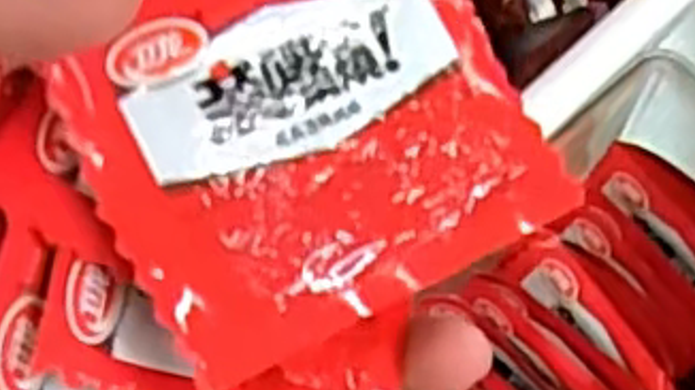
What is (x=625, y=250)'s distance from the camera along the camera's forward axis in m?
0.423

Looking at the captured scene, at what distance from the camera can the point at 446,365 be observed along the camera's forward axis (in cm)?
19.2

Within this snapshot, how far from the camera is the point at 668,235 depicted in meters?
0.423

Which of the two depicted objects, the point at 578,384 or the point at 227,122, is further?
the point at 578,384

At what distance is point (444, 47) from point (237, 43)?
0.036 metres

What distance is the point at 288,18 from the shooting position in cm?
20.1

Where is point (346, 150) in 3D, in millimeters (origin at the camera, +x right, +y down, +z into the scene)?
(0, -7, 198)

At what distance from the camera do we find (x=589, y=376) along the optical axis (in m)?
0.408

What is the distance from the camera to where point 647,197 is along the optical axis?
42.6 cm

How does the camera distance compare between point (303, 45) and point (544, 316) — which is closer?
point (303, 45)

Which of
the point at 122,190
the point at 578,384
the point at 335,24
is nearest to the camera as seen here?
the point at 122,190

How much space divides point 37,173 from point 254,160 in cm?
3.3

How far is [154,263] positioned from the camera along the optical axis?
0.181m

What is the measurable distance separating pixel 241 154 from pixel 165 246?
20mm

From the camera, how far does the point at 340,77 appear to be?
202 mm

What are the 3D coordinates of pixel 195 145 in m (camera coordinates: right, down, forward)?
(-0.024, -0.008, 0.190)

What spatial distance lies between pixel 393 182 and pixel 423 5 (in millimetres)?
33

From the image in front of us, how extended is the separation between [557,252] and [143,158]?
0.257m

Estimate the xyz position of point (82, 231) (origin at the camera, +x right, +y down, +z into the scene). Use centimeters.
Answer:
(-4.0, 0.6, 18.6)

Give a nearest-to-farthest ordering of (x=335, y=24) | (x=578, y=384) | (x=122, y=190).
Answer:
1. (x=122, y=190)
2. (x=335, y=24)
3. (x=578, y=384)

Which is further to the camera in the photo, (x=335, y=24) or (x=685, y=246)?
(x=685, y=246)

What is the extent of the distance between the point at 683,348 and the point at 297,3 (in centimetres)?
25.5

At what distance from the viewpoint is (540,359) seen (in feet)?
1.345
